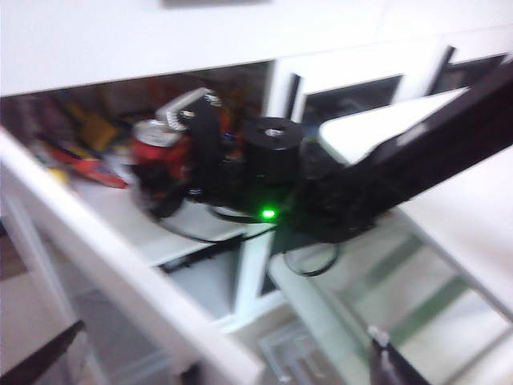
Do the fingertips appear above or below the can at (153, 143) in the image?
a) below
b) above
a
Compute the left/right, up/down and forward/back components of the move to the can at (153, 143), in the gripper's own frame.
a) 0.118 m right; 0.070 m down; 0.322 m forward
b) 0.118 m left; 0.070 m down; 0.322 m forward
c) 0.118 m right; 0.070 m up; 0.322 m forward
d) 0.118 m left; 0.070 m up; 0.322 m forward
b
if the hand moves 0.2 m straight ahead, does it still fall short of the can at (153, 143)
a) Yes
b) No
a
